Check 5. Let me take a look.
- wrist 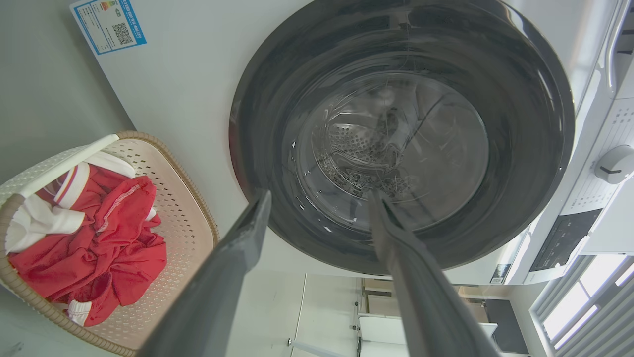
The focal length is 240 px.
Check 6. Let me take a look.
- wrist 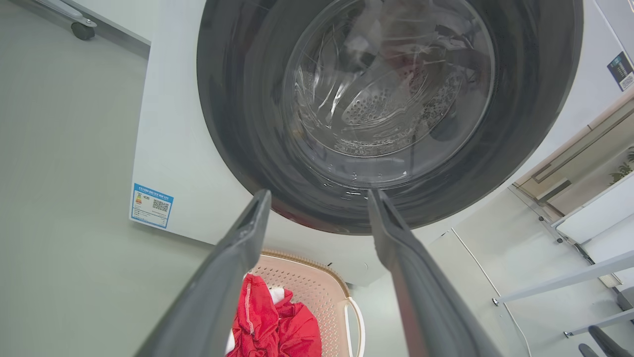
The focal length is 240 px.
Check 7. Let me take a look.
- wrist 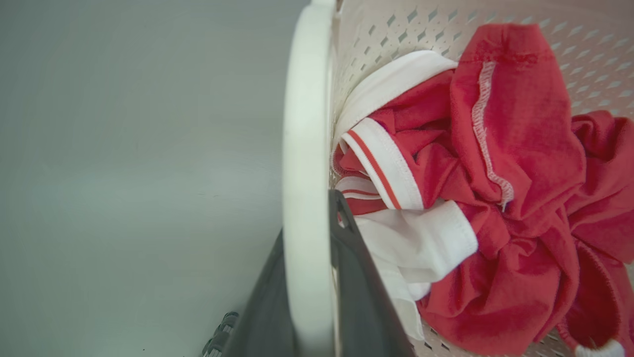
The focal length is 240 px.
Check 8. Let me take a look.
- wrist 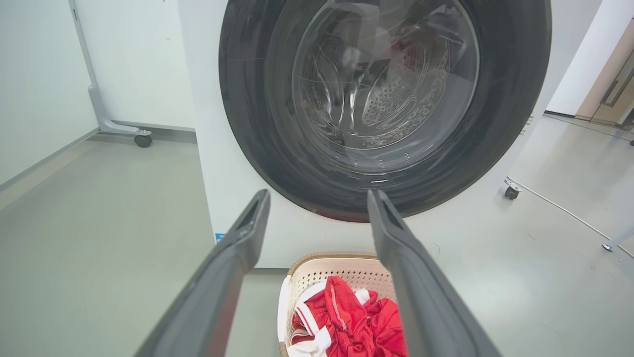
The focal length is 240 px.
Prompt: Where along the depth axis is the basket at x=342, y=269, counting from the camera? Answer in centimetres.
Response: About 53.8 cm.

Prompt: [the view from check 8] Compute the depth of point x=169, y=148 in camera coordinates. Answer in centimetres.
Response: Close to 117.0 cm.

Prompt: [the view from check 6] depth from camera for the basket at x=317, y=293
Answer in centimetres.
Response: The depth is 53.4 cm.

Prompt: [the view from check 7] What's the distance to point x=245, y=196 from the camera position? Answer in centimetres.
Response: Looks like 36.9 cm.

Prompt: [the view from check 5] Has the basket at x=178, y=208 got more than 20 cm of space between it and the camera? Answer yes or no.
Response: yes

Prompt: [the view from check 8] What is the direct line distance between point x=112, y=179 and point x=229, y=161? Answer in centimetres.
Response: The distance is about 79.3 cm.

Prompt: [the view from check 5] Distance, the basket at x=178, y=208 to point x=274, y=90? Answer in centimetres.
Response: roughly 29.5 cm

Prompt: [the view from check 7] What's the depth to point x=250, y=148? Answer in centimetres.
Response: Roughly 37.2 cm.

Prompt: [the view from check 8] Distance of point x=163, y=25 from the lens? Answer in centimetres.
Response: That's 92.7 cm.

